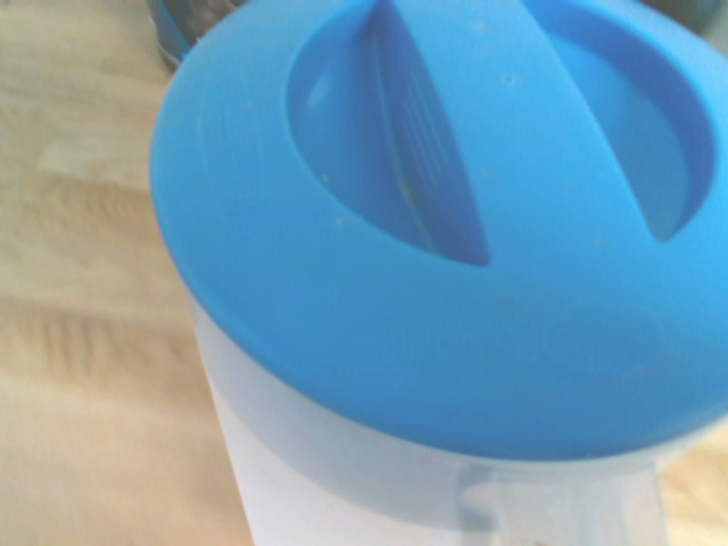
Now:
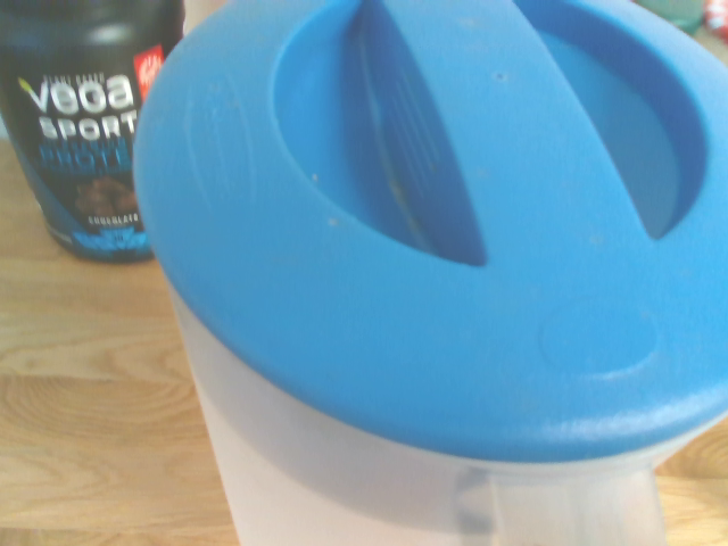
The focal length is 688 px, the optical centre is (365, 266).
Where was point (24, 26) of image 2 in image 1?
out of view
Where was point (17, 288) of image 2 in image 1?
[124, 104]
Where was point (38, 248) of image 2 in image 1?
[147, 69]
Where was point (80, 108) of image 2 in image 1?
out of view
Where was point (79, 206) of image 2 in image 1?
[187, 22]
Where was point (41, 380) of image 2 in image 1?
[137, 192]
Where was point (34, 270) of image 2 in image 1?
[142, 89]
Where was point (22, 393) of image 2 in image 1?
[119, 200]
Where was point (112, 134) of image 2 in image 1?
out of view
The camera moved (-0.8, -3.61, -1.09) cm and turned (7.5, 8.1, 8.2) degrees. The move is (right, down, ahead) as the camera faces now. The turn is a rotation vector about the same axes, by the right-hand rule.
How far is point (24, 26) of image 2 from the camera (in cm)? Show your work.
Same point in image 1: out of view, so can't triangulate
Estimated depth ≈ 35.5 cm
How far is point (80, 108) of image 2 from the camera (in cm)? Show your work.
Same point in image 1: out of view, so can't triangulate
Estimated depth ≈ 38.6 cm
